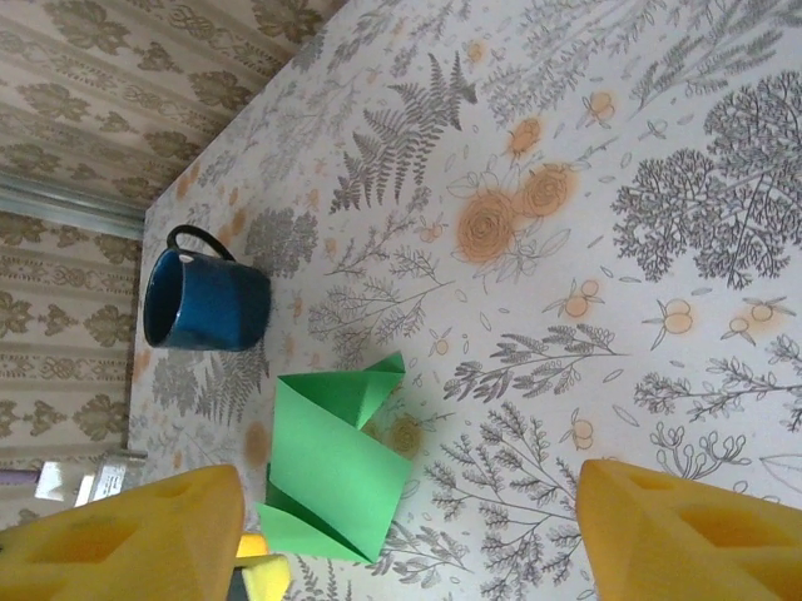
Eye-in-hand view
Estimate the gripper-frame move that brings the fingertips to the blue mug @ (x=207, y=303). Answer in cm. It's 16.3 centimeters left, 10.3 centimeters down and 30.0 centimeters forward.
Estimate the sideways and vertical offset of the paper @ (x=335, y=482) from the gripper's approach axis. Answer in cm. In the tool frame, pointing the fingers straight at the paper @ (x=335, y=482) calls for a shift of 4.3 centimeters left and 16.0 centimeters down.
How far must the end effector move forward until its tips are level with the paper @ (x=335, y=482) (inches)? About 6.2 inches, forward only.
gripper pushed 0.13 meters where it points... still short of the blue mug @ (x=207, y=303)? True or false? True.
